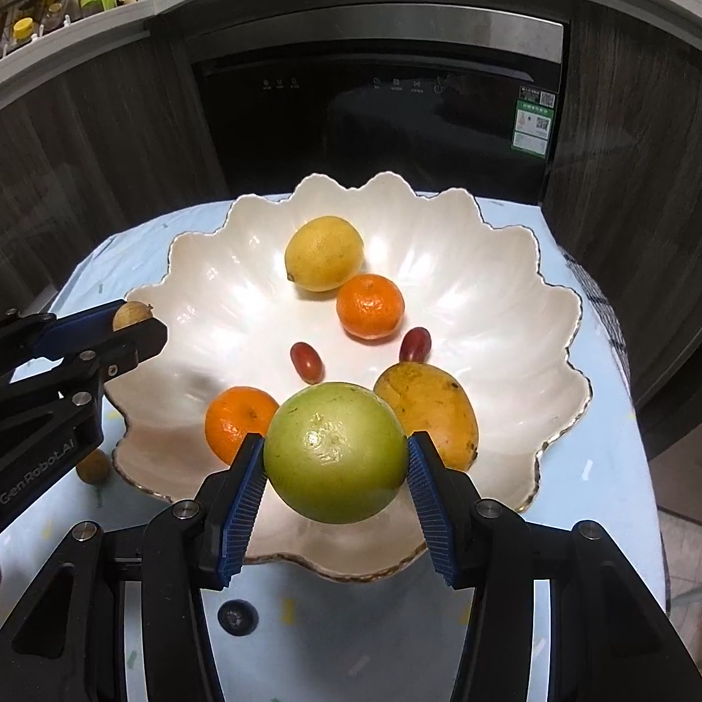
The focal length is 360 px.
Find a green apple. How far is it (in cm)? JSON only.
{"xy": [335, 453], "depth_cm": 9.3}
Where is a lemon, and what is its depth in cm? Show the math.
Position in the image: (325, 251)
Endpoints: (289, 280), (355, 229)
Apparent size = sqrt((355 - 289)^2 + (280 - 229)^2) = 83 px
True size: about 5.9 cm
Depth = focal length * true size / apparent size = 360 * 5.9 / 83 = 25.6 cm
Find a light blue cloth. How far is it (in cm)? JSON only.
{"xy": [383, 640], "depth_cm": 13.7}
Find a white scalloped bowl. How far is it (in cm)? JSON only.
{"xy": [503, 330], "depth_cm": 21.5}
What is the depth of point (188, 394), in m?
0.220
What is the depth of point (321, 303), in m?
0.270
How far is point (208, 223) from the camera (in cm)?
37.1
